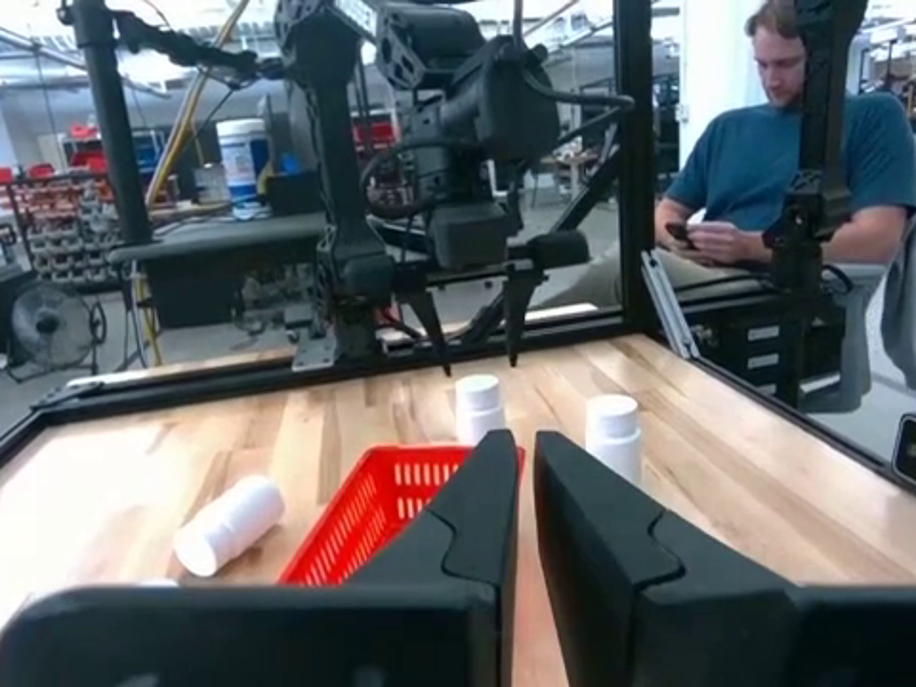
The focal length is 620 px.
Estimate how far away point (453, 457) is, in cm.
42.8
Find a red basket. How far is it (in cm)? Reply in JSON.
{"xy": [397, 478], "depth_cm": 44.0}
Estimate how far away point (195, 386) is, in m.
0.736
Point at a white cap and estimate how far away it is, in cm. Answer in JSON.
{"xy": [609, 409], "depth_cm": 43.8}
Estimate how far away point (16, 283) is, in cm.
335.5
